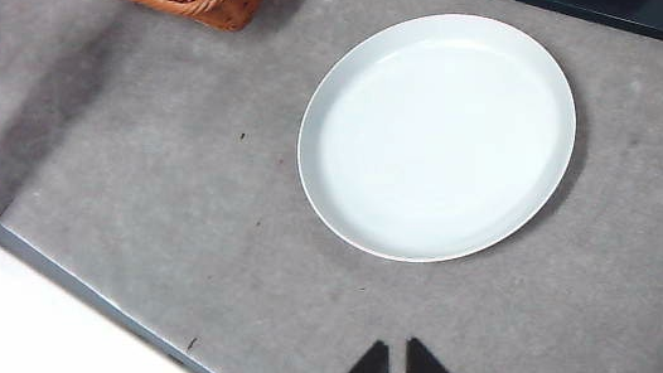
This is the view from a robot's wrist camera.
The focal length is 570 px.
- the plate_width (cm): 19
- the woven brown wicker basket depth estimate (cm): 43
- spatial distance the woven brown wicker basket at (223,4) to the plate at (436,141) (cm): 20
